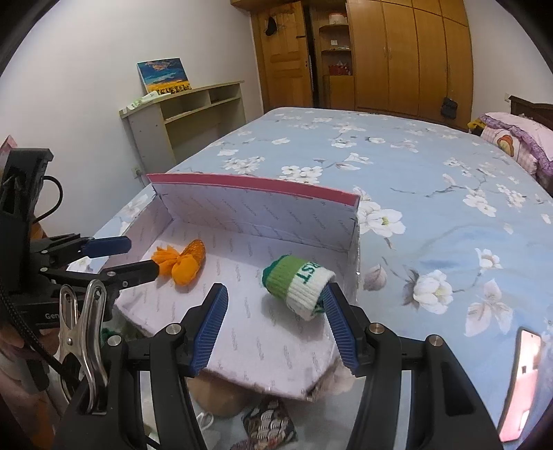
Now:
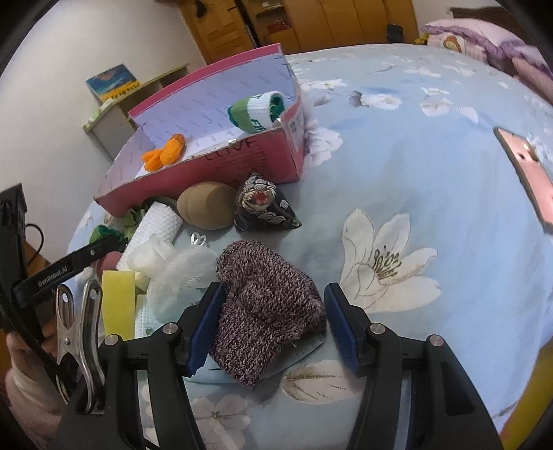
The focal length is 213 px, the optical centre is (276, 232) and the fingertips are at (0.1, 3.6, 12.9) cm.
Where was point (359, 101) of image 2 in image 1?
[411, 292]
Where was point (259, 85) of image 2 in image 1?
[312, 225]
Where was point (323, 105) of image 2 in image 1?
[375, 291]
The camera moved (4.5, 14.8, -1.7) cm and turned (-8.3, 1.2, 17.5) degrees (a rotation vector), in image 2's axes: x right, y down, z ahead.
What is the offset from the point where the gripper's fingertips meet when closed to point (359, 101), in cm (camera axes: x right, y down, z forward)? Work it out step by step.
Same point in image 1: (411, 292)
Lens distortion: too large to triangulate
Depth by eye ~ 20.6 cm
Right of the camera ~ 9.9 cm
Down from the camera ~ -15.6 cm
Offset = (right, down, depth) - fingertips = (9.9, -15.6, 20.6) - (0.1, 3.6, 12.9) = (9.8, -19.2, 7.7) cm
Is that point where the fingertips would close? no
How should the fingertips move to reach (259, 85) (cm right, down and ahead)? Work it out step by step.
Same point in image 1: (312, 225)
Lens distortion: too large to triangulate
Depth by eye ~ 23.4 cm
Right of the camera ~ -2.3 cm
Down from the camera ~ -19.6 cm
Offset = (right, down, depth) - fingertips = (-2.3, -19.6, 23.4) - (0.1, 3.6, 12.9) = (-2.4, -23.2, 10.5) cm
Is that point where the fingertips would close? no
